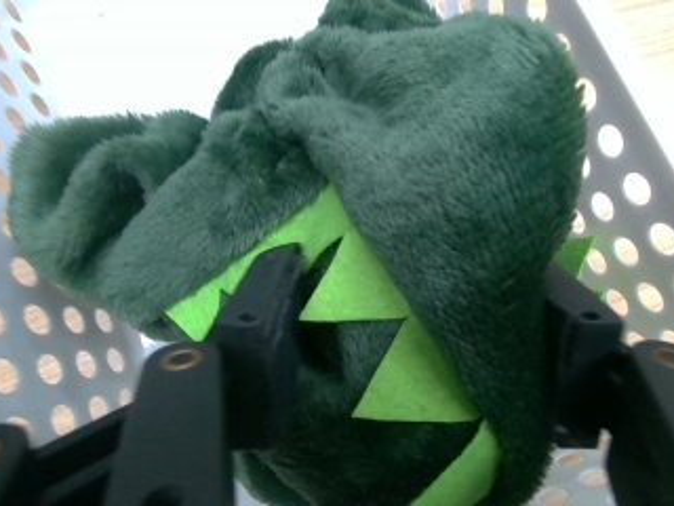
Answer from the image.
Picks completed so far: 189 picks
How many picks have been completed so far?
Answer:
189 picks
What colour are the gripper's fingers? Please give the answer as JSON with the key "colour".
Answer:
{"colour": "black"}
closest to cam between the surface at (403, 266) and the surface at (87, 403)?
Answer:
the surface at (403, 266)
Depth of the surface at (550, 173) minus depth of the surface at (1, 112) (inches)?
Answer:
around -2.9 in
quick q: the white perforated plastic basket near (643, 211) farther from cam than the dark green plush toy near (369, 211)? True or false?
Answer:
true
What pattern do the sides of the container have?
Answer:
The sides are dotted with rows of round holes.
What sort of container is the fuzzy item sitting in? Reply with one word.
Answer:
Basket
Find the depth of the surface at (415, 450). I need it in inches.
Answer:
around 3.0 in
